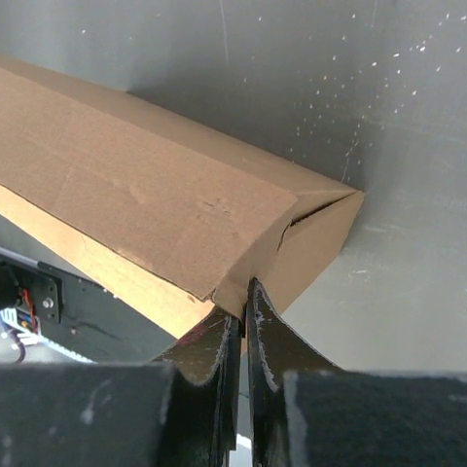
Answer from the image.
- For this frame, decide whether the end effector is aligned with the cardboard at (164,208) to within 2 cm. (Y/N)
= N
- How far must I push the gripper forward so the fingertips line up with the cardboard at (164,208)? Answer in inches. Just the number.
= 0.8
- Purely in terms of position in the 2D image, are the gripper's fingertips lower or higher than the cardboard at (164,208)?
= lower
